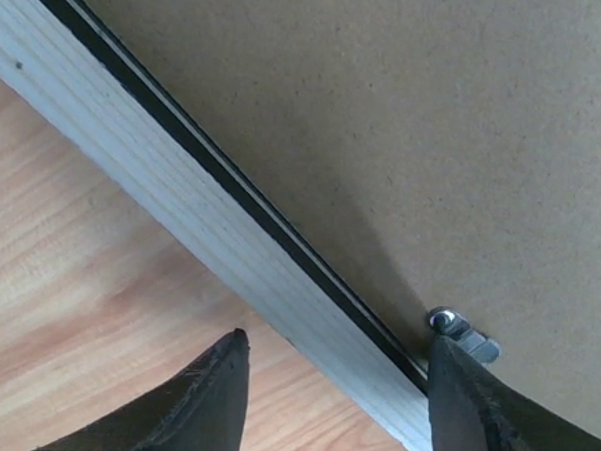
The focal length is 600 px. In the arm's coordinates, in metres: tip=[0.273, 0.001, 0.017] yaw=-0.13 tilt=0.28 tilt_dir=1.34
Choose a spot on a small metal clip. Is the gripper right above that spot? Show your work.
Small metal clip: pixel (447, 323)
Where the gripper would land: (337, 344)
Gap right in the picture ~ 0.027 m
Gap up in the picture ~ 0.005 m
Picture right, in the arm's axes = (cos(yaw), sin(yaw)) = (cos(-0.13), sin(-0.13)) = (0.992, -0.130)
Picture up, in the arm's axes = (-sin(yaw), cos(yaw)) = (0.130, 0.992)
Move = gap right * picture right + gap up * picture up = 0.027 * (0.992, -0.130) + 0.005 * (0.130, 0.992) = (0.027, 0.001) m
Goal = tip + move = (0.273, 0.001) + (0.027, 0.001) = (0.300, 0.002) m
Distance to move = sqrt(0.027**2 + 0.001**2) = 0.027 m
Lined up (within 0.02 m)? 0.027 >= 0.02, so no
